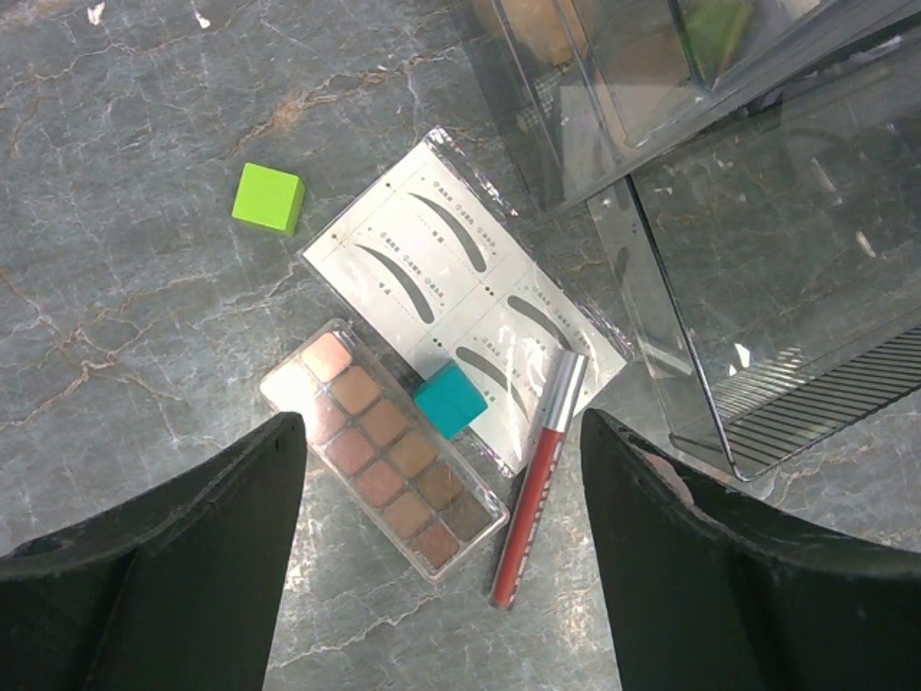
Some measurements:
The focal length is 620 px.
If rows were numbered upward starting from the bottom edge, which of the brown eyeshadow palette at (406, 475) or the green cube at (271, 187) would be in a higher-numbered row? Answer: the green cube
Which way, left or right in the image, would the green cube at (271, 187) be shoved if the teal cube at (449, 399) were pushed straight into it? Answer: left
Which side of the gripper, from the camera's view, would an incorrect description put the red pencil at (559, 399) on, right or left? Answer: left
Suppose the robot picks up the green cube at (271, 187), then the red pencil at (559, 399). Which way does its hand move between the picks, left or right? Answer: right
